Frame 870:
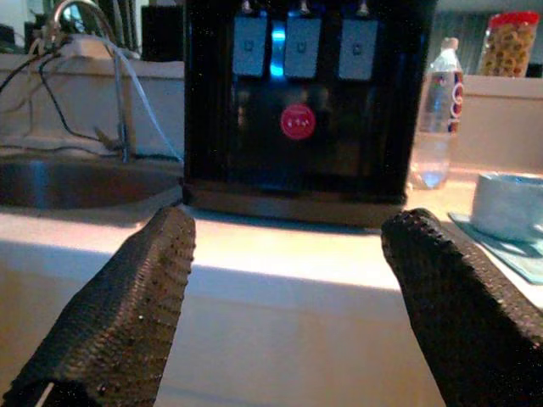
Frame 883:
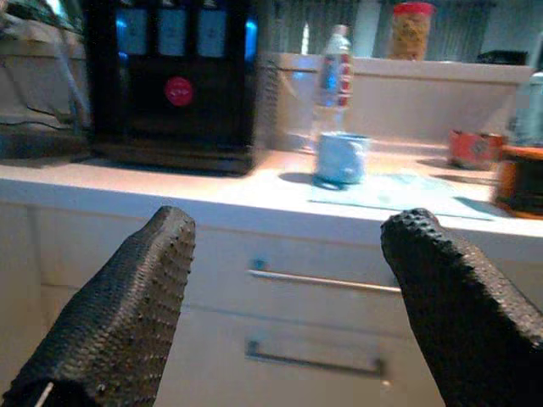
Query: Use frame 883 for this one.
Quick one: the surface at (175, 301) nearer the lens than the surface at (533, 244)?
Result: yes
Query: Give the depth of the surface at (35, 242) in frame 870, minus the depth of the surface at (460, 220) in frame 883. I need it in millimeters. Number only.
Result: -70
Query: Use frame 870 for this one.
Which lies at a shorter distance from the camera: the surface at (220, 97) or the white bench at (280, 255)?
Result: white bench at (280, 255)
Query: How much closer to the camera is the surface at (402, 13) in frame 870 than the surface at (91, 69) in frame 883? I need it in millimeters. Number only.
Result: 165
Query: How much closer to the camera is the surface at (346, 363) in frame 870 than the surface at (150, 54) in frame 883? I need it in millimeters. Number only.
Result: 233
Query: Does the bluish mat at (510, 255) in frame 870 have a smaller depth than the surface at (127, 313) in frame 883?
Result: no
